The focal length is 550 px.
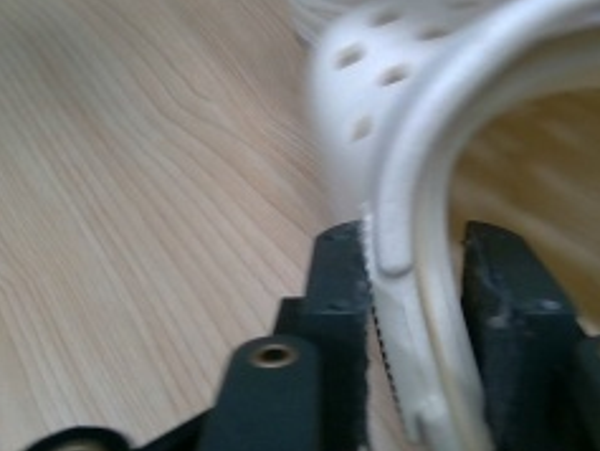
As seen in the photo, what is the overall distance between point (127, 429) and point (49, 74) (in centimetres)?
20.0

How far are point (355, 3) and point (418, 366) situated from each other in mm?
158

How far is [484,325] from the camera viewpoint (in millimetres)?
82

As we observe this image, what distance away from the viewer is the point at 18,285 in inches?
9.25

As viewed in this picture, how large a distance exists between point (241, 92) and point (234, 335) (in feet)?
0.402

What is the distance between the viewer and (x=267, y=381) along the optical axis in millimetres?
67

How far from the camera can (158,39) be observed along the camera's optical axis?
0.304 meters

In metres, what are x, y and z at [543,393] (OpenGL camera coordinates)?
(0.034, -0.024, -0.073)

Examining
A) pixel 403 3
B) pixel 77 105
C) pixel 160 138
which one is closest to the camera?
pixel 403 3

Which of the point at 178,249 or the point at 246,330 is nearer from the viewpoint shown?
the point at 246,330

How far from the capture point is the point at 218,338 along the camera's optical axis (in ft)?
0.660

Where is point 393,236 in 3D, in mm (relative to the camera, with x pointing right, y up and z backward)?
(15, -2, -89)

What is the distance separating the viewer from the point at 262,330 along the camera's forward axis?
0.652 ft

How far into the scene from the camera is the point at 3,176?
0.272 m

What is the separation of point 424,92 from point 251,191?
15.0 cm

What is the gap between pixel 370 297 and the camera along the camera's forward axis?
0.269ft

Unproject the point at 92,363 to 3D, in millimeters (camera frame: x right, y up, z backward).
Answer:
(-74, -50, -208)

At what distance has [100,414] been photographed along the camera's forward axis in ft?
0.644

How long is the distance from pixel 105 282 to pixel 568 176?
6.84 inches

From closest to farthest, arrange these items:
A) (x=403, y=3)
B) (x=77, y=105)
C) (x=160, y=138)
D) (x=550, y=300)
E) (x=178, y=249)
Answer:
1. (x=550, y=300)
2. (x=403, y=3)
3. (x=178, y=249)
4. (x=160, y=138)
5. (x=77, y=105)

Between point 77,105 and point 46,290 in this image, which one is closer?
point 46,290

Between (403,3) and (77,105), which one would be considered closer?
(403,3)
